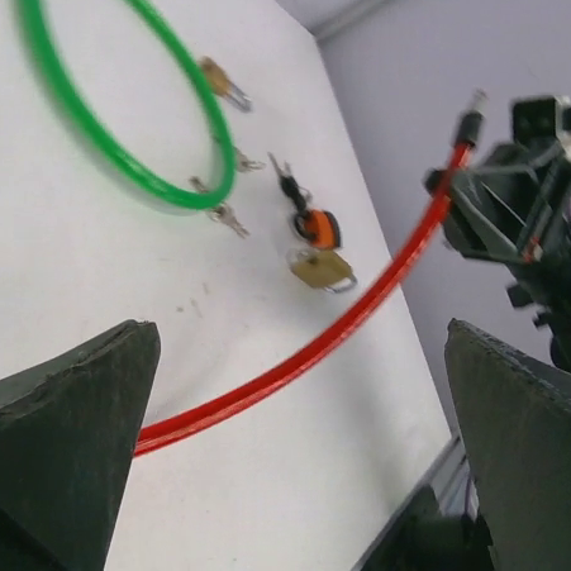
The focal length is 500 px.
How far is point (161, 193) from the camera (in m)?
0.341
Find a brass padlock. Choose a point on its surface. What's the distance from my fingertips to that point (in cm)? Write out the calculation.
Where the fingertips would meet: pixel (298, 332), depth ≈ 14.9 cm
Brass padlock: pixel (324, 270), depth ≈ 48.8 cm
Forward = object depth - fingertip depth = 48.8 - 14.9 = 33.9 cm
Right of the fingertips ≈ 2.6 cm
Down from the fingertips ≈ -2.0 cm
Total distance = sqrt(forward^2 + right^2 + down^2) = sqrt(33.9^2 + 2.6^2 + (-2.0)^2) = 34.1 cm
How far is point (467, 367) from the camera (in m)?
0.128
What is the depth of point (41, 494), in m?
0.086
